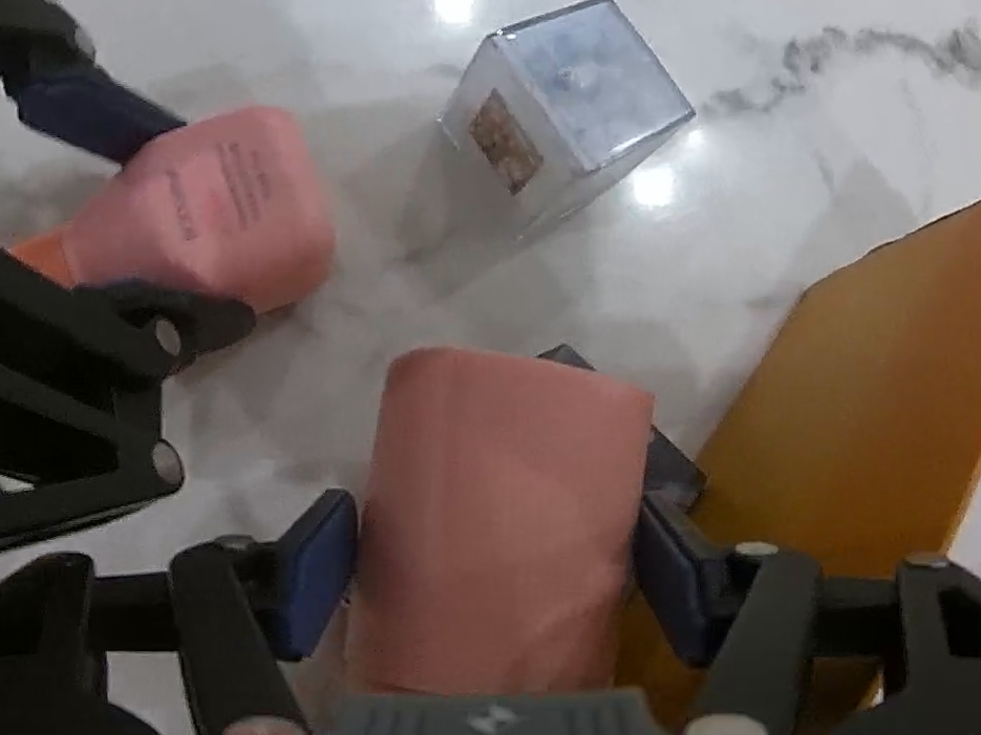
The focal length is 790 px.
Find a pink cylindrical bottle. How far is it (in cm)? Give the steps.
Position in the image: (500, 511)
Edge pixels: (363, 512), (629, 552)
Size in pixels = √((629 - 363)² + (552 - 512)²) = 269 px
Real size ≈ 4.5 cm
Distance = focal length · real size / size in pixels = 790 · 4.5 / 269 = 13.2 cm
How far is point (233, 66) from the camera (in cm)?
22.1
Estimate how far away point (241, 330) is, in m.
0.170
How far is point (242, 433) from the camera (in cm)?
19.8
